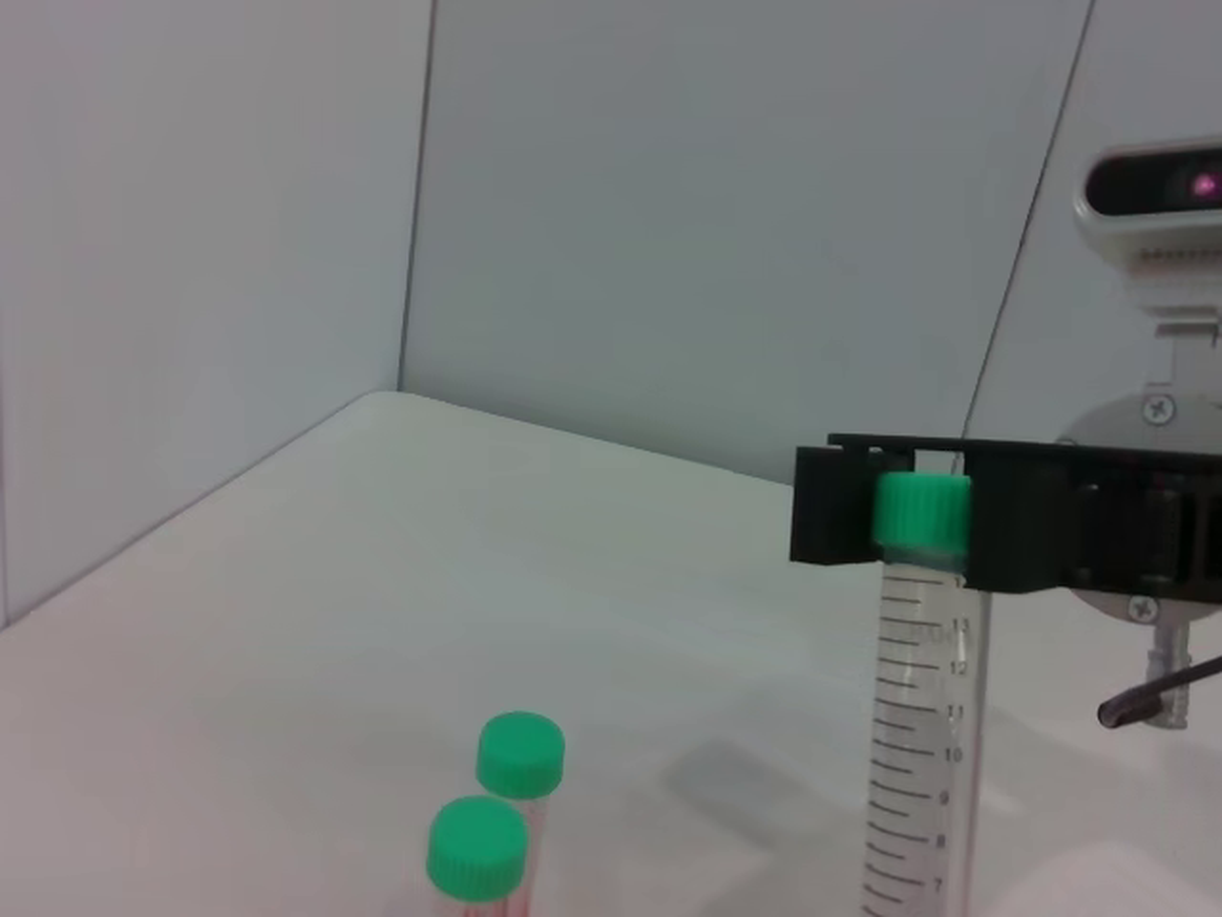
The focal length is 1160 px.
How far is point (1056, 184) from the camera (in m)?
0.65
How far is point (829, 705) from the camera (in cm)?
52.4
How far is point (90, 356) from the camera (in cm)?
47.8
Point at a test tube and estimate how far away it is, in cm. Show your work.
Location: (478, 835)
Endpoints: (428, 856), (526, 856)
Size in pixels = 526 − 428 = 98 px
Physical size ≈ 2.0 cm
Distance = focal length × physical size ÷ size in pixels = 1160 × 2.0 ÷ 98 = 23.7 cm
